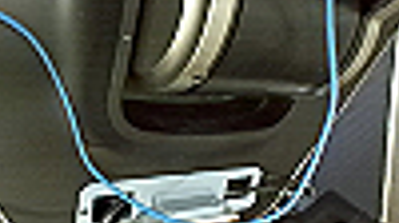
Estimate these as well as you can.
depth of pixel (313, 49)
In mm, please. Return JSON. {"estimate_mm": 272}
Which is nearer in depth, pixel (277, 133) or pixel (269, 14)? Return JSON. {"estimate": "pixel (269, 14)"}
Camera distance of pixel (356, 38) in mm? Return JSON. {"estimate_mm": 301}
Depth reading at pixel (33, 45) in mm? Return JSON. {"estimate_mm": 240}
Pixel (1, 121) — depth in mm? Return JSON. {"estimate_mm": 240}
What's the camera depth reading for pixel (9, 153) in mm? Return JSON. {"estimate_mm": 249}
